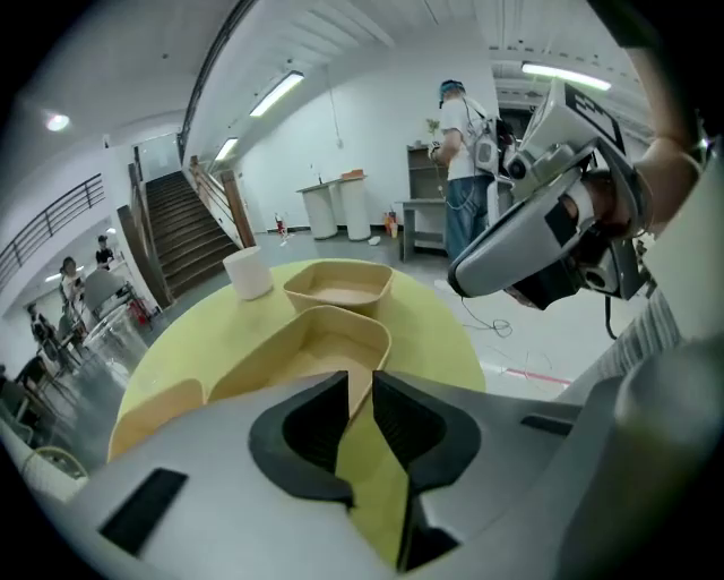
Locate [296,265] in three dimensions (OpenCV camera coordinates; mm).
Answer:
(-181, -62, 454)

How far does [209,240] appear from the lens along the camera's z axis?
2120 mm

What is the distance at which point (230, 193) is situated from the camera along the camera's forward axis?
1.730 metres

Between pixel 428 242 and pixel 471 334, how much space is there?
4.071 feet

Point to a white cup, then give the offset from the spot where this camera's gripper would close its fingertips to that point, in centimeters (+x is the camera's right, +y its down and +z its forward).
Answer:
(247,273), offset (-23.4, -8.2, 18.8)

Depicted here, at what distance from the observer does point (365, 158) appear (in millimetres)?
1879

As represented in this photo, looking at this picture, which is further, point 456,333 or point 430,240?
point 430,240

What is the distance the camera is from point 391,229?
1972mm

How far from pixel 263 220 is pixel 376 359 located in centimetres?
492.3

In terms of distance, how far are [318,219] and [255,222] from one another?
3.220 metres

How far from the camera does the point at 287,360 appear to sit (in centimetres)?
18.7

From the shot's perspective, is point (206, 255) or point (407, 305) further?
point (206, 255)

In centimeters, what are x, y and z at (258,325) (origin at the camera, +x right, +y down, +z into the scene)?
(-17.1, 6.2, 25.2)

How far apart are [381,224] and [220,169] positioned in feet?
17.205

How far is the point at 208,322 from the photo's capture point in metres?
0.273

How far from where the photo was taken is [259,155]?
277.1cm

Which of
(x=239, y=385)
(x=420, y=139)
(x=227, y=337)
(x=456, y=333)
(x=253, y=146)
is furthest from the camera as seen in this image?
(x=253, y=146)

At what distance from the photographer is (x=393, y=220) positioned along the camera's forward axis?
6.610 ft
